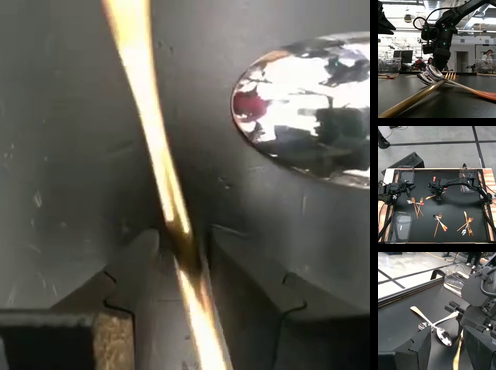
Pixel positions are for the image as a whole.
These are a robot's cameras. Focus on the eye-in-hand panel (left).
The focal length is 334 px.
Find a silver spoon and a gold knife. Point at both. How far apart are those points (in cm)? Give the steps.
Silver spoon: pixel (355, 108), depth ≈ 8.8 cm
Gold knife: pixel (149, 134), depth ≈ 10.3 cm
Offset in the image plane ≈ 5.5 cm
Depth offset = 10.3 - 8.8 = 1.5 cm
Distance = sqrt(offset in the image plane^2 + depth offset^2) = sqrt(5.5^2 + 1.5^2) = 5.7 cm
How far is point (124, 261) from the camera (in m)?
0.078
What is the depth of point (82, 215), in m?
0.108
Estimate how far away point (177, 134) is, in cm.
10.3
